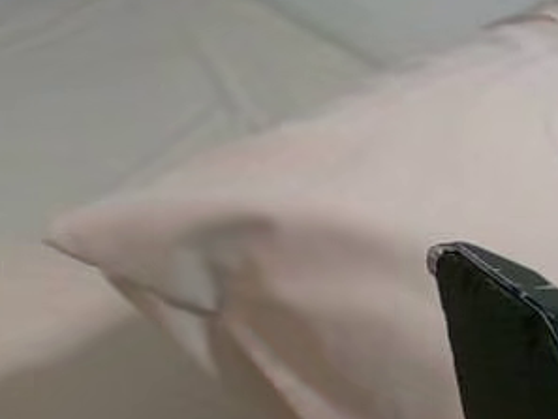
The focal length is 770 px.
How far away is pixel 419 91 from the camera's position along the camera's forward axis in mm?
334

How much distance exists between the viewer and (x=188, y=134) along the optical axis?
0.828 metres

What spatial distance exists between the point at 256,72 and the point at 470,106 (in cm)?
65.8

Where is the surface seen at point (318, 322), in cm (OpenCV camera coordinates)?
(1.3, 3.8, 26.9)

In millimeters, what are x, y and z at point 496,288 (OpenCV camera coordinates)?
(27, 10, 102)

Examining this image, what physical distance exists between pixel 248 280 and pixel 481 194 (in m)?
0.086

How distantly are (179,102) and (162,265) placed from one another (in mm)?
600

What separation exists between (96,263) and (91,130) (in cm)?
52.0

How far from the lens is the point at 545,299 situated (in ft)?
0.309

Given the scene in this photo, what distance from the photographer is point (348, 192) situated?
0.276 metres

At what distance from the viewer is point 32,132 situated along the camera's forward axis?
0.768 m

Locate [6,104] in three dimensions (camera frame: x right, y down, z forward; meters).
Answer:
(-0.290, -0.113, 0.785)

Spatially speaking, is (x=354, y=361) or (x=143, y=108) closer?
(x=354, y=361)

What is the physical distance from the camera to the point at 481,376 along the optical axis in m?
0.104

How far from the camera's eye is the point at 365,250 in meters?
0.263

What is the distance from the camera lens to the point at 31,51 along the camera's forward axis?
0.861 meters

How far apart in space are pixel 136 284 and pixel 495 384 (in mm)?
214

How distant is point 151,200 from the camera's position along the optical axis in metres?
0.291

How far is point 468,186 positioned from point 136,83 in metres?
0.646

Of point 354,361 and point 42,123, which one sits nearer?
point 354,361
